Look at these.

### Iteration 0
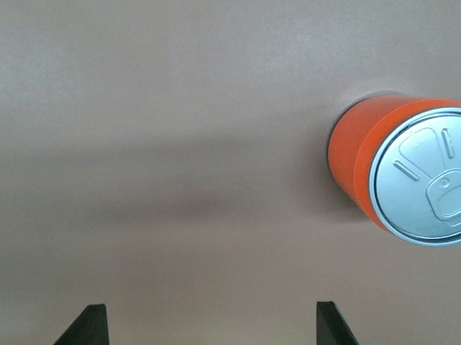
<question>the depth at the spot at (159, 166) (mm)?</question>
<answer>About 637 millimetres.</answer>
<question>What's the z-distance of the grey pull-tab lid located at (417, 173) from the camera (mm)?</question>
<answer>About 402 millimetres.</answer>
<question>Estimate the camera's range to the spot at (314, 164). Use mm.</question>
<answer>About 613 millimetres.</answer>

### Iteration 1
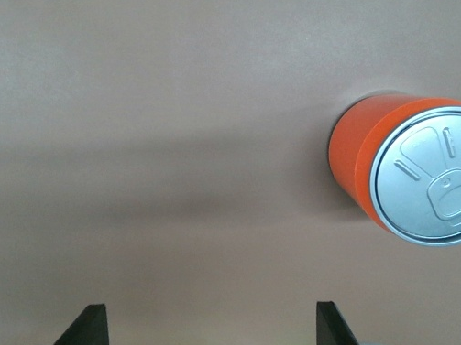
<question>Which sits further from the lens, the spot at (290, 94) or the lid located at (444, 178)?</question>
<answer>The spot at (290, 94).</answer>
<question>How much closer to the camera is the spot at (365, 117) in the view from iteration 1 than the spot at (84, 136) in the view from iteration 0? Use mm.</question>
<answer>160 millimetres.</answer>
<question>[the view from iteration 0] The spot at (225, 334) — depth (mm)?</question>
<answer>About 705 millimetres.</answer>
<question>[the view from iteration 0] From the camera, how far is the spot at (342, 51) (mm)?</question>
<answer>About 567 millimetres.</answer>
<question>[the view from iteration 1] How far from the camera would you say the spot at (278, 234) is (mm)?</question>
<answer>About 646 millimetres.</answer>
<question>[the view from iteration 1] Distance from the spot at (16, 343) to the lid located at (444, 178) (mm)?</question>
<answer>About 866 millimetres.</answer>
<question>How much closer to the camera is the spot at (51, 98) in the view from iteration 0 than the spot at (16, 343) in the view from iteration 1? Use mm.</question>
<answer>128 millimetres.</answer>
